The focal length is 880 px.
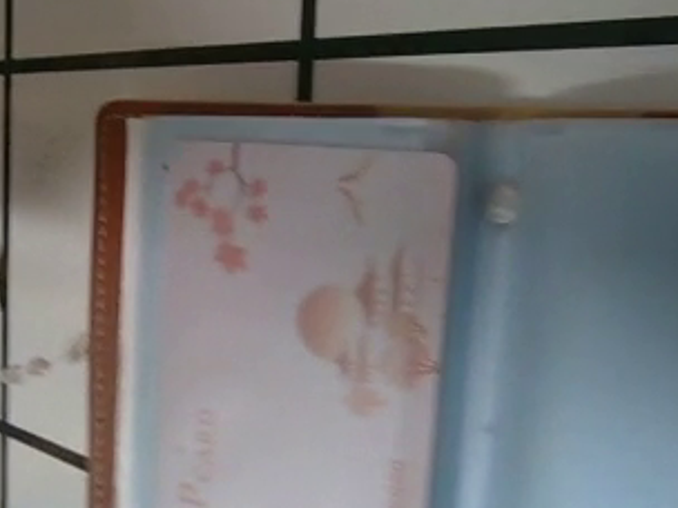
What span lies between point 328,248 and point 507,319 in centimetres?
3.1

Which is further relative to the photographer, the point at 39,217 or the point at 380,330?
the point at 39,217

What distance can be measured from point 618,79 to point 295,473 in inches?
3.26

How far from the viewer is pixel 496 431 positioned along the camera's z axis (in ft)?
0.46

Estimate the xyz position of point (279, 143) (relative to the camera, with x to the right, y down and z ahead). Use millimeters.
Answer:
(-10, -19, 152)

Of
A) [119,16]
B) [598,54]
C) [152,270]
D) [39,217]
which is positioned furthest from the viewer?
[39,217]

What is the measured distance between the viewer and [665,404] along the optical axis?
0.13 m

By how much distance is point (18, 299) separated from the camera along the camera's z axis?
228 millimetres

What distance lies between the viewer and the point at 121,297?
17.2 cm

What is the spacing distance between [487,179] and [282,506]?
0.07m

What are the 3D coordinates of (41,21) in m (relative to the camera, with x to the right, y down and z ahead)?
(-0.075, -0.059, 0.215)

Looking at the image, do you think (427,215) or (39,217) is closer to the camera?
(427,215)

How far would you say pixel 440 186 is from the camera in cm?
14.1

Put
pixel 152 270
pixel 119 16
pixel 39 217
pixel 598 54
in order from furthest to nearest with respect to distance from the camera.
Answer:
pixel 39 217, pixel 119 16, pixel 152 270, pixel 598 54

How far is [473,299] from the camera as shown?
0.14 metres

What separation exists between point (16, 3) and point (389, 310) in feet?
0.46

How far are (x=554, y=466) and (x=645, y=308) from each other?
28 millimetres

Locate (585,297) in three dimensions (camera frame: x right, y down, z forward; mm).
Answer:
(35, 6, 133)

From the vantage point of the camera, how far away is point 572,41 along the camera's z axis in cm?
14.0

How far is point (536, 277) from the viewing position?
137 millimetres

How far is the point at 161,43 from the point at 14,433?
0.12m

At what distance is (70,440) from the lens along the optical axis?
219 mm

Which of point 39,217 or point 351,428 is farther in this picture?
point 39,217
